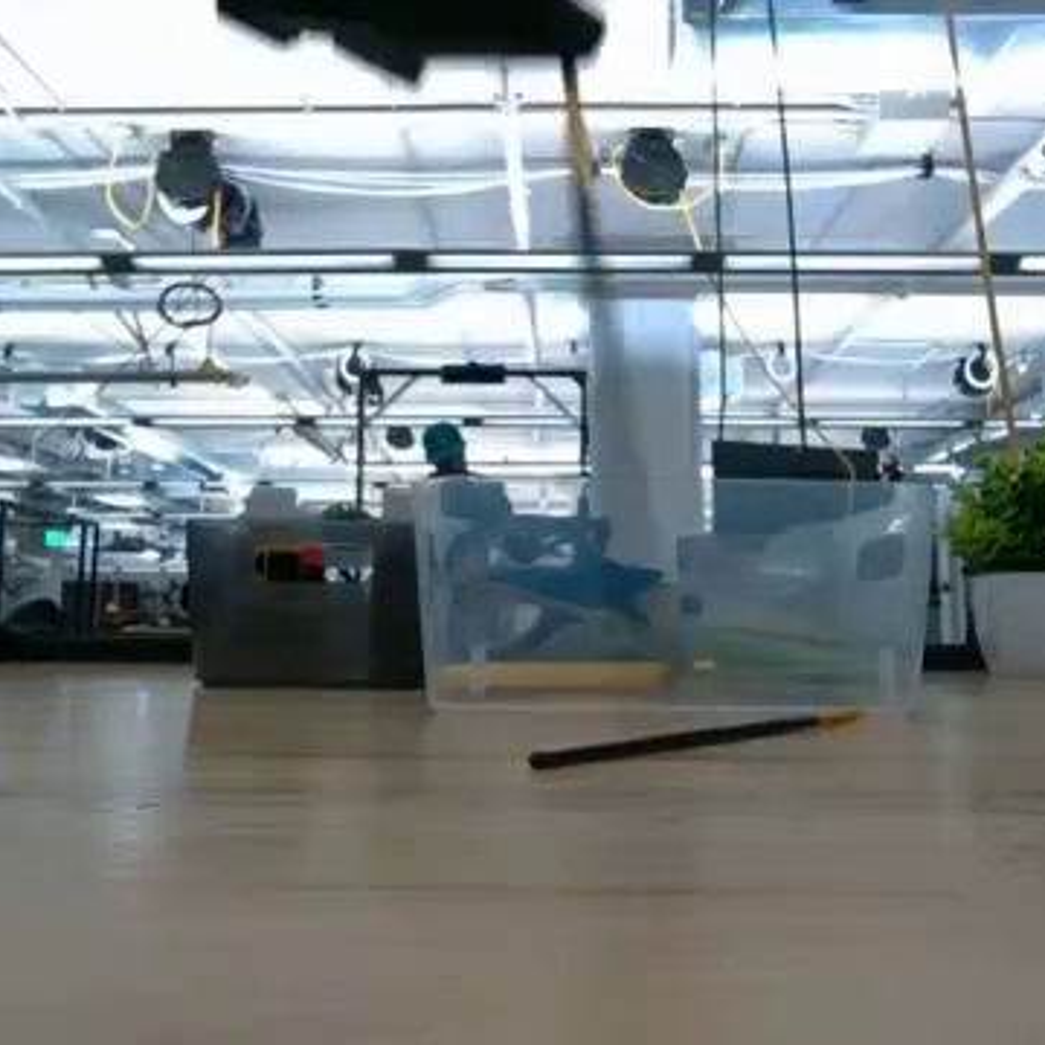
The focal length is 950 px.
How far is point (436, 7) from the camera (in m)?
0.232
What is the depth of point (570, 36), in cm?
23.5
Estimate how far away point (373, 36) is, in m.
0.243
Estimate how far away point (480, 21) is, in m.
0.234
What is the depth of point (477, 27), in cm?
23.4
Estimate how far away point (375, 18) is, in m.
0.232
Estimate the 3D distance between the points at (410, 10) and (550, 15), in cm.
3.4
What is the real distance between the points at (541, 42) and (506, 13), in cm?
1.1
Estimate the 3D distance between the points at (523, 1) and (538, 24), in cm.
0.6
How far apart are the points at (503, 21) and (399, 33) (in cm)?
2.6
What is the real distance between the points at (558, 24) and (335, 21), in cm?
5.5
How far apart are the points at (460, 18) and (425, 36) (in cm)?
1.0
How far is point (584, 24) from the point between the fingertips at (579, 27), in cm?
0.2
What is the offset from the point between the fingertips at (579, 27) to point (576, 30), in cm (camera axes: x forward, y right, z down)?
-0.3, -0.1, 0.2
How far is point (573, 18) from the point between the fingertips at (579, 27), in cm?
0.5
